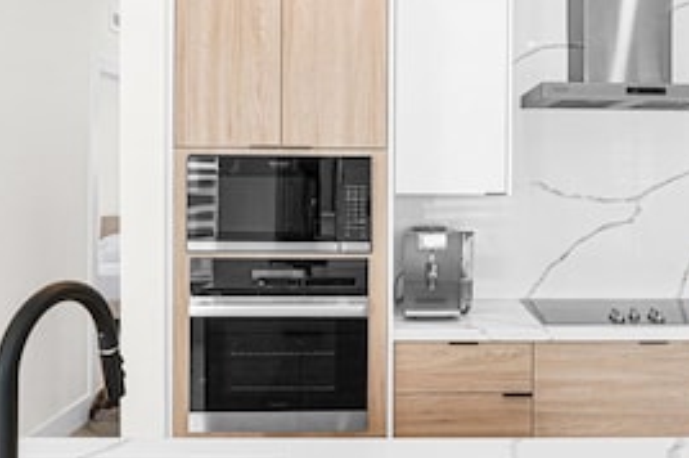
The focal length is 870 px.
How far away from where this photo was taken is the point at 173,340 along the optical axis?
3035mm

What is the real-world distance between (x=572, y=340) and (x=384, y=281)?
0.68 metres

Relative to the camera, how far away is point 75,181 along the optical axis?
201 inches

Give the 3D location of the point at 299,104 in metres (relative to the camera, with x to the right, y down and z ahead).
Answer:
(-0.14, -0.43, 2.95)

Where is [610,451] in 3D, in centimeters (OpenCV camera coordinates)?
(51, 42, 164)

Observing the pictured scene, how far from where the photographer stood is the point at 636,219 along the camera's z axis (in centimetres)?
356

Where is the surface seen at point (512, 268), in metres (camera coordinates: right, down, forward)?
(0.71, 0.16, 3.60)

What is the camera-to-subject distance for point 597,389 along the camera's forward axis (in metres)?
2.96

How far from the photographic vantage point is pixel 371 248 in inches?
116

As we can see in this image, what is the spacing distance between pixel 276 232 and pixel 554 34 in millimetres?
1472

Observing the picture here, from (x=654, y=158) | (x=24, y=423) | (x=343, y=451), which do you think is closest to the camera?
(x=343, y=451)

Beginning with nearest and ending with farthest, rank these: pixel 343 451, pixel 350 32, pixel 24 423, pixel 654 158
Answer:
pixel 343 451 < pixel 350 32 < pixel 654 158 < pixel 24 423

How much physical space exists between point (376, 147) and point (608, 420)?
123cm

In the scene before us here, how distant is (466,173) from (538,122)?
607mm

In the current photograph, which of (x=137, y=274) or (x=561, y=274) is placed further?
(x=561, y=274)

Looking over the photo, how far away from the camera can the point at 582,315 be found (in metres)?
3.22

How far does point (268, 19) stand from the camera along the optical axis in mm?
2938

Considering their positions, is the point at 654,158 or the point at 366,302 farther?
the point at 654,158

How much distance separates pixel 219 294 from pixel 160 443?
126cm

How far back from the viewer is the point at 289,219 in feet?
9.80

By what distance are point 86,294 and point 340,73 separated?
1.83 meters

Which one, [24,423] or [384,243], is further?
[24,423]

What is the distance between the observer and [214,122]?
2981 mm
